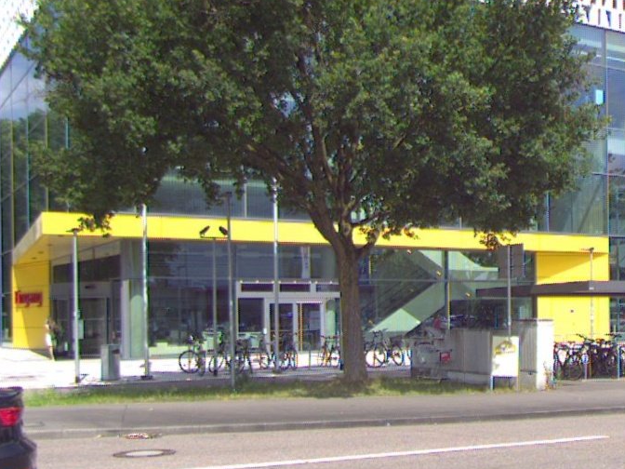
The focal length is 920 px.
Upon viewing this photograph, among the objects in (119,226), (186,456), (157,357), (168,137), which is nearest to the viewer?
(186,456)

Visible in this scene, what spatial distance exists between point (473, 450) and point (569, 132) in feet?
37.3

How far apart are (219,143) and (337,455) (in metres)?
10.0

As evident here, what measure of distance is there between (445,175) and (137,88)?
5932mm

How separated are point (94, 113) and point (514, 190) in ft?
32.4

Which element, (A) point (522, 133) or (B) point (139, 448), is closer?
(B) point (139, 448)

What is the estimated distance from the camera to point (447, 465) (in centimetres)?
871

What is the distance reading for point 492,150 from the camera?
67.4 ft

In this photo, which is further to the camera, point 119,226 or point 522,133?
point 119,226

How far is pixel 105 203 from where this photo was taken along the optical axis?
18.8 metres

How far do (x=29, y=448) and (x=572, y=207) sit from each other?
59826 millimetres

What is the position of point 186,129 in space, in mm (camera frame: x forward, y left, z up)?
(16893, 2209, 1773)

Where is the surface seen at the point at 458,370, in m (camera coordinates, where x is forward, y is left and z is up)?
(23.66, -3.85, -3.44)

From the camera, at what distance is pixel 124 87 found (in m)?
16.3

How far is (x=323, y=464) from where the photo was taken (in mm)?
8938

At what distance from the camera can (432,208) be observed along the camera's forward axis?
21428mm

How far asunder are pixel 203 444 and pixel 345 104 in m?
6.42

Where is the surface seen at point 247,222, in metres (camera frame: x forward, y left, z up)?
(36.36, 2.45, 0.42)

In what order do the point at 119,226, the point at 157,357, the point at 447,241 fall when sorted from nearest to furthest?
the point at 157,357 → the point at 119,226 → the point at 447,241

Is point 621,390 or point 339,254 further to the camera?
point 339,254

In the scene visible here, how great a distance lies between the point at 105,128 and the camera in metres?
16.7

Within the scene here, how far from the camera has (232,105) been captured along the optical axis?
20685 millimetres

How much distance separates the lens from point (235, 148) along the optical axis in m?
19.4
